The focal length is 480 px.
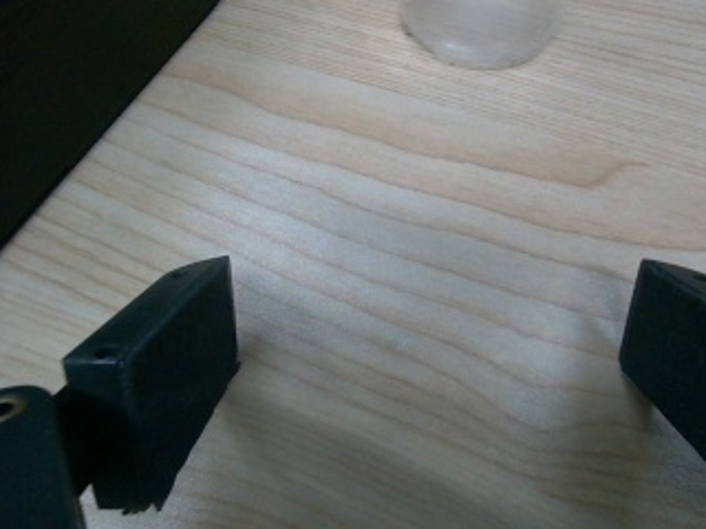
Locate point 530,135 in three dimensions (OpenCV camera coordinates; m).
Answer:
(0.047, -0.034, 0.125)

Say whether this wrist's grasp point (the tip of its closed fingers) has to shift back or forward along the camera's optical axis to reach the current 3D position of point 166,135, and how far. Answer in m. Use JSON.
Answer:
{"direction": "forward", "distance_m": 0.021}

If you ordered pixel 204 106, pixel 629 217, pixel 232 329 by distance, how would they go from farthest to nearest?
pixel 204 106 > pixel 629 217 > pixel 232 329

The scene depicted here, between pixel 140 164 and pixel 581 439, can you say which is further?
pixel 140 164

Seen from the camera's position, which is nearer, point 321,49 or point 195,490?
point 195,490

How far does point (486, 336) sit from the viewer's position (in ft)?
0.331

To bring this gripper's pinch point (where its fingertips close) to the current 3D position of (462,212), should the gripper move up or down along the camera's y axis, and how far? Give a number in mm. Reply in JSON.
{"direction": "up", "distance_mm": 19}

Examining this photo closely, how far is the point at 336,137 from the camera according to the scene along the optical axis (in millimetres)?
128

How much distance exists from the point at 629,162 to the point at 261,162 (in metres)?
0.095

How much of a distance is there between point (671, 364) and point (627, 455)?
2.5 centimetres

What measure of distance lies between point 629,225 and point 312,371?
8.2 centimetres

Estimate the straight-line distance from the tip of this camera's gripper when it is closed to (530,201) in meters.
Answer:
0.036

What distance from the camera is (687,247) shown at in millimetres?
107

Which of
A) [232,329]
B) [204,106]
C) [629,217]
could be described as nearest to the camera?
[232,329]

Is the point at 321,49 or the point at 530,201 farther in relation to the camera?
the point at 321,49

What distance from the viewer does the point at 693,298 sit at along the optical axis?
0.069m

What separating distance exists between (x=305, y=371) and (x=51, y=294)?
61 mm

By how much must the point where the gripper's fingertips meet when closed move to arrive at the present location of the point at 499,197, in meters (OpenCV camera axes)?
(0.021, -0.023, 0.005)

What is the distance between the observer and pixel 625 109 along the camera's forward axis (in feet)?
0.417

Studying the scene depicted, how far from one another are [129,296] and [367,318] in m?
0.054

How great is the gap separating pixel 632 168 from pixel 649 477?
0.242 ft

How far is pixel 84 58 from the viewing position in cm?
12.0

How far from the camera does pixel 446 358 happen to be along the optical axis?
0.326ft

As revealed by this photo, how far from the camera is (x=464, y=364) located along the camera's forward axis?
98 millimetres

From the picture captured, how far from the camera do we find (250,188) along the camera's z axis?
0.402ft

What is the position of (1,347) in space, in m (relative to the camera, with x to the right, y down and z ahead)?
(-0.075, 0.018, 0.107)

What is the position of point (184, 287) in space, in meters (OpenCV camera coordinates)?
(-0.026, 0.004, 0.077)
